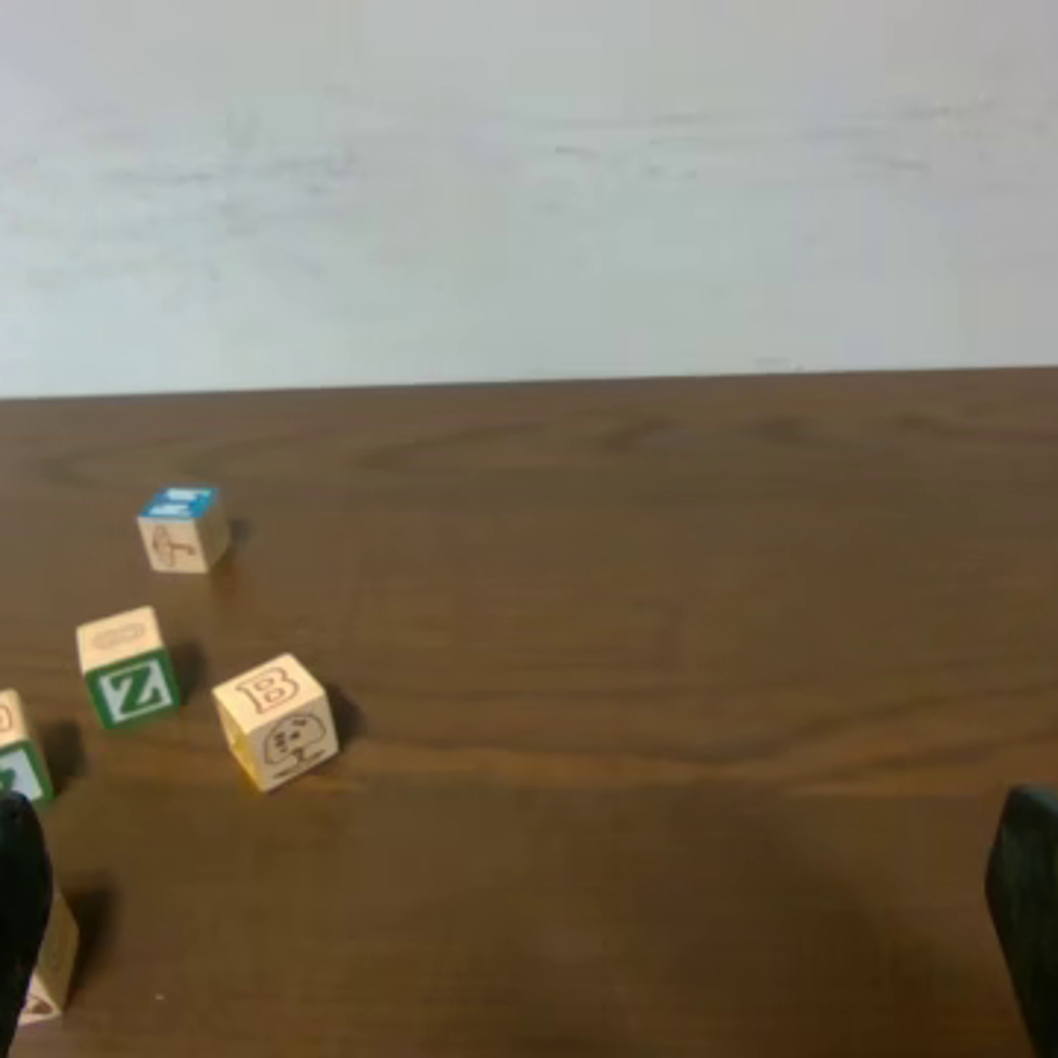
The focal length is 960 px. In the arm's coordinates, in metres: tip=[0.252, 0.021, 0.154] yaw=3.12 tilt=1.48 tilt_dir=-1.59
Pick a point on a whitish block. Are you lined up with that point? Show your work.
Whitish block: pixel (277, 709)
Spot straight below the gripper: below the picture
Gap right in the picture ≈ -0.088 m
Gap up in the picture ≈ 0.182 m
Picture right, in the arm's axes = (cos(yaw), sin(yaw)) = (cos(3.12), sin(3.12)) = (-1.000, 0.022)
Picture up, in the arm's axes = (-sin(yaw), cos(yaw)) = (-0.022, -1.000)
Move = gap right · picture right + gap up · picture up = -0.088 · (-1.000, 0.022) + 0.182 · (-0.022, -1.000) = (0.084, -0.184) m
New position = tip + move = (0.252, 0.021) + (0.084, -0.184) = (0.336, -0.163) m
Distance to move = √(0.084² + (-0.184)²) = 0.202 m
Lined up (within 0.02 m)? 0.202 ≥ 0.02, so no
